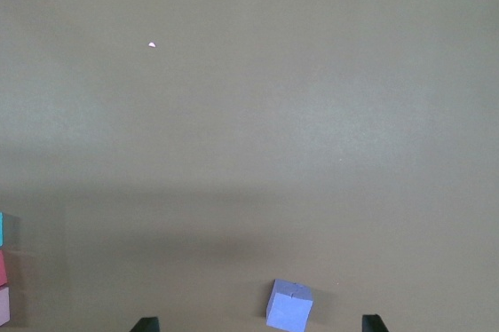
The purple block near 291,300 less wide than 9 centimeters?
Yep
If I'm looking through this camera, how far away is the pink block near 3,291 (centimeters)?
Approximately 59.1 centimeters
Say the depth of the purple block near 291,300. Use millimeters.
Approximately 543 millimeters
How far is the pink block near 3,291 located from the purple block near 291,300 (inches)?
Approximately 19.8 inches
